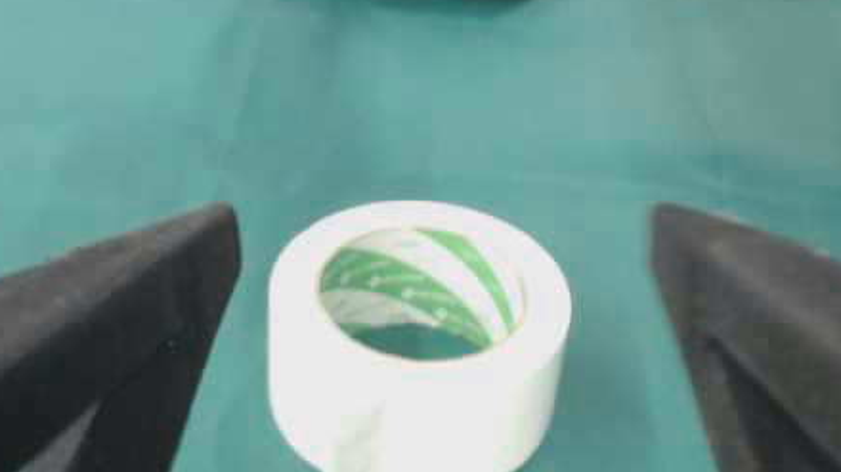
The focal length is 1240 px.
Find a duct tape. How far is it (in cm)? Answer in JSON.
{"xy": [392, 427], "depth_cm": 40.3}
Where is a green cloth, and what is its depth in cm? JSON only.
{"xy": [65, 85], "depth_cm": 63.0}
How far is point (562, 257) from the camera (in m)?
0.541
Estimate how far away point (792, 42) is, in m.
0.727
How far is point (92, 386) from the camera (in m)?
0.108
